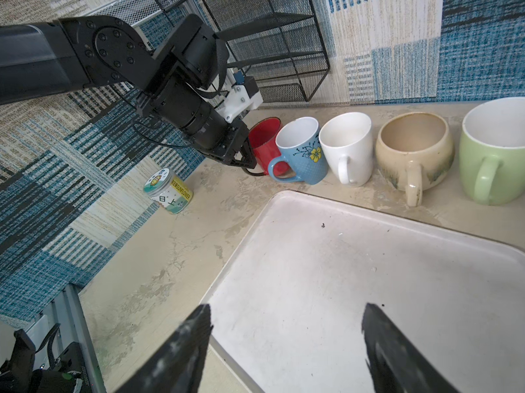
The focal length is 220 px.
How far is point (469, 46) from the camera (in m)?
0.395
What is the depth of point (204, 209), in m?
0.553
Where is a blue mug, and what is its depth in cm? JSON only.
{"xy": [302, 128], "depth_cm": 42.2}
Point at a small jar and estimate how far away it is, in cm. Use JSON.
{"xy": [164, 189], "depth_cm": 54.6}
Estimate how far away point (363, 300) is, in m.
0.282
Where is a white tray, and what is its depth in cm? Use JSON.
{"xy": [322, 257], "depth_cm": 34.1}
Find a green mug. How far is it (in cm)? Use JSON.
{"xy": [514, 128], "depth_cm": 26.7}
